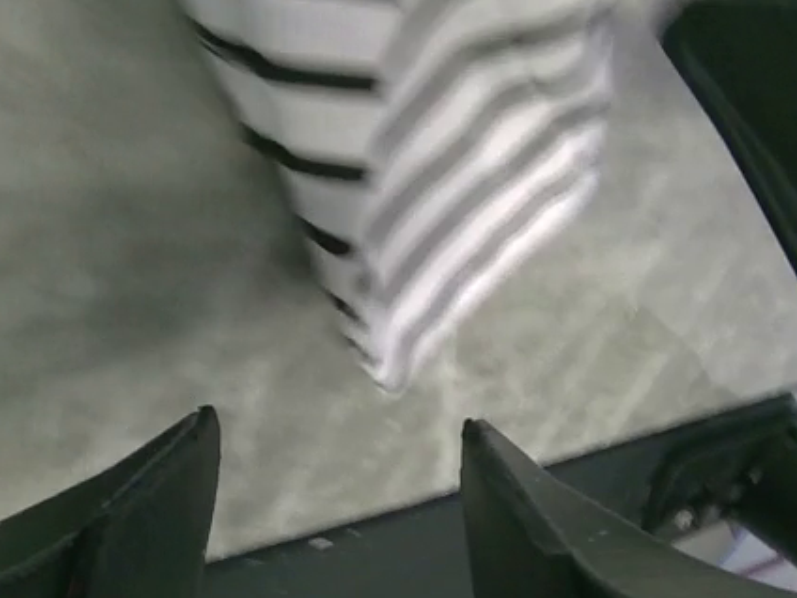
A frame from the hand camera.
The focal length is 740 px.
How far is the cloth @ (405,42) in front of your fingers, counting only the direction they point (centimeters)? 6.5
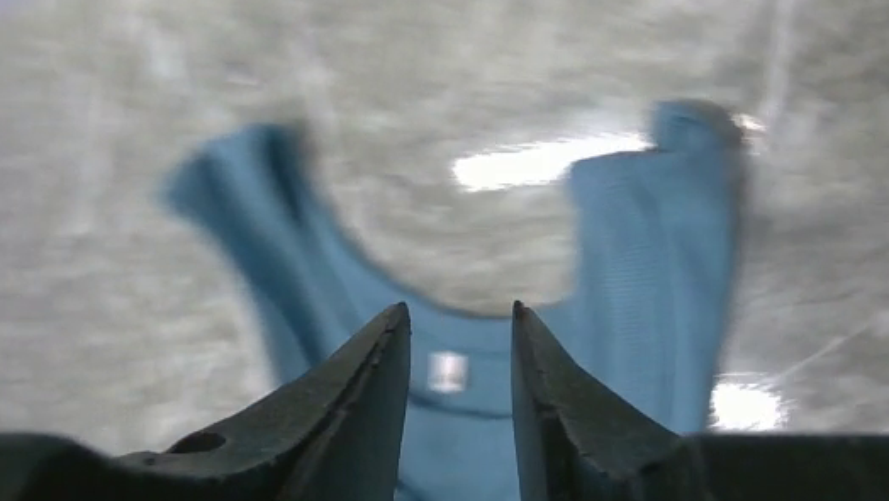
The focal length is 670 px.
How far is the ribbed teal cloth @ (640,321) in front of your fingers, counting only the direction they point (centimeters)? 4.3
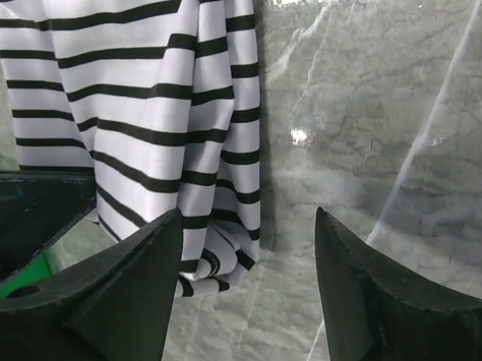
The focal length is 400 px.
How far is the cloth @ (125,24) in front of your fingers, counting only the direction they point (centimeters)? 8.0
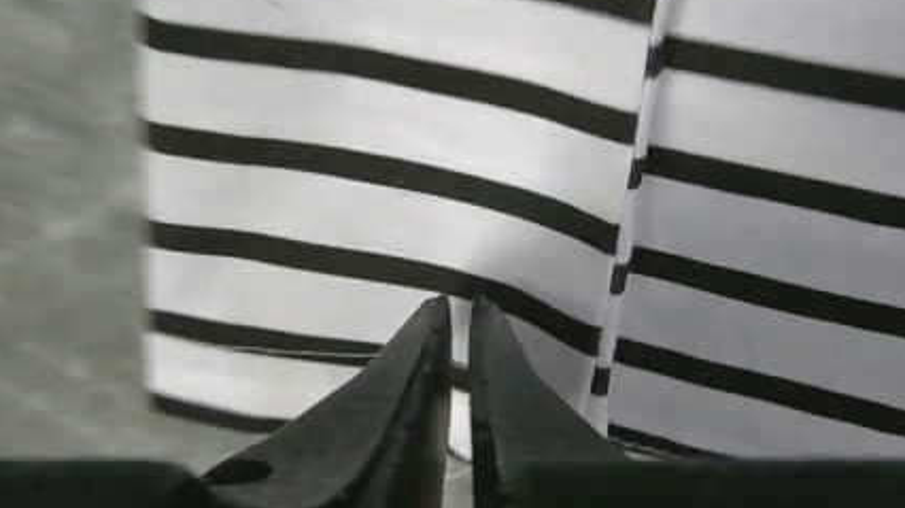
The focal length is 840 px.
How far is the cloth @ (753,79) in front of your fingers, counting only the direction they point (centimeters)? 2.0
